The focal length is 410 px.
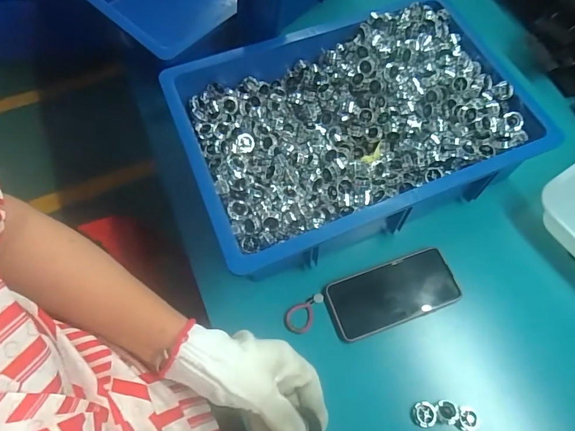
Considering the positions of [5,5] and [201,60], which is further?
[5,5]

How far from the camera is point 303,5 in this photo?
836mm

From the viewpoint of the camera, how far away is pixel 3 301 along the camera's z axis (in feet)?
0.709

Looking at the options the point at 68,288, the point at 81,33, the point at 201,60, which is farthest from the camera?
the point at 81,33

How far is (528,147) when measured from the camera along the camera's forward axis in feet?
1.727

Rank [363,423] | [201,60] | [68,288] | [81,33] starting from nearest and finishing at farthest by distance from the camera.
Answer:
[68,288], [363,423], [201,60], [81,33]

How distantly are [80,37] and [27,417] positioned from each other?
180.9 cm

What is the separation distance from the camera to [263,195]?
51.3 centimetres

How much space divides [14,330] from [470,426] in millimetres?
465

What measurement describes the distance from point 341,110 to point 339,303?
0.911 ft

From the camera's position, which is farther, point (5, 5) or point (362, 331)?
point (5, 5)

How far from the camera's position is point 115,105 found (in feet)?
5.969

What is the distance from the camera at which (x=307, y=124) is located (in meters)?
0.620

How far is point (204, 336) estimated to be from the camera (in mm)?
357

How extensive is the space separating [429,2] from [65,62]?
162.7 centimetres

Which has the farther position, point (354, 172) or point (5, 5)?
point (5, 5)

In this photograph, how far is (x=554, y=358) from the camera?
0.522 meters

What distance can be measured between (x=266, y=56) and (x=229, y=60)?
5.9 cm

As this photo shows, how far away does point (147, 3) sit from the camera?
88.1cm

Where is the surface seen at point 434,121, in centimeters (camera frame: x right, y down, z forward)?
(20.7, -13.2, 56.1)

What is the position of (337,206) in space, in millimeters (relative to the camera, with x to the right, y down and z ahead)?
(65, -11, 521)

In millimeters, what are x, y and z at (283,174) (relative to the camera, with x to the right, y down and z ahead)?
(-4, -51, 513)

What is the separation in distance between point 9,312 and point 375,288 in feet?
1.372
